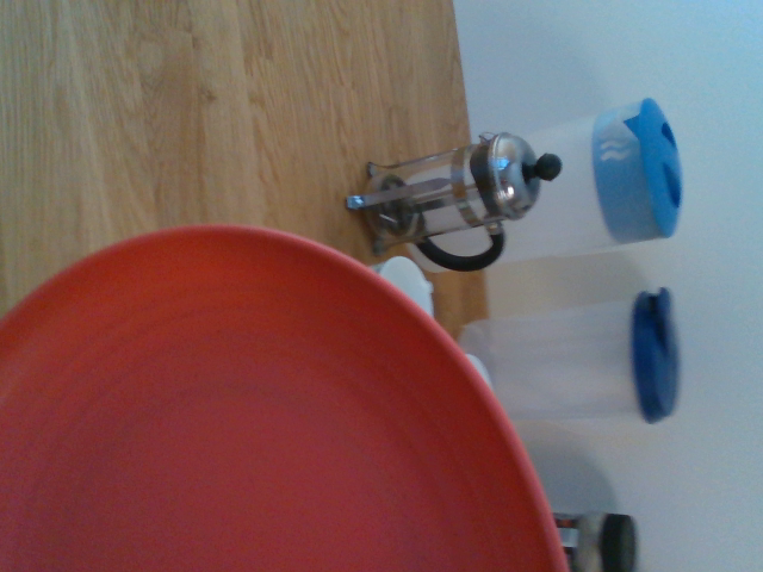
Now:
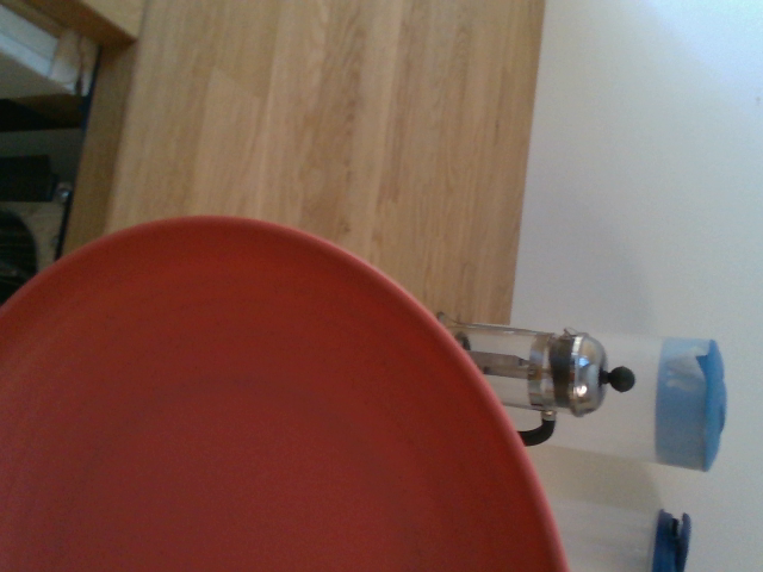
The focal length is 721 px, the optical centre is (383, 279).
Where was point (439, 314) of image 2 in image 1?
[368, 166]
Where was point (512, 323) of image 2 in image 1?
hidden
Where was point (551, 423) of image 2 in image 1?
[500, 237]
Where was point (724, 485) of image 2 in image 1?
[711, 250]
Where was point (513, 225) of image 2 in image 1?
[447, 58]
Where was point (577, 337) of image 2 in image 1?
[494, 140]
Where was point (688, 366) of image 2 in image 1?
[618, 133]
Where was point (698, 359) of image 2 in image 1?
[626, 122]
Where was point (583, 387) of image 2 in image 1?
[509, 189]
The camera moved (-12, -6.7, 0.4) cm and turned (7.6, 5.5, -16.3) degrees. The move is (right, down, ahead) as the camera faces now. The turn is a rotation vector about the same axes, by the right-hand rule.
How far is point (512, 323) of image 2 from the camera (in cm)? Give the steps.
Match in image 1: hidden, so can't triangulate
Estimated depth ≈ 97.2 cm
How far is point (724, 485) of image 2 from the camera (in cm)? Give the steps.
Match in image 1: (711, 250)
Lens distortion: small
Corrected for the turn = (711, 250) rotated by (-7.6, -5.5, 16.3) degrees = (617, 425)
Disparity in x = 617 - 724 = -107 px
Pixels from centre = 617 - 383 = 234 px
Depth = (focal length × move right - pixels from centre × move ahead) / disparity = (721 × (-12) - 234 × 0.4) / (-107) = (-8652 - 93.6) / (-107) = -8745.6 / (-107) = 81.7 cm
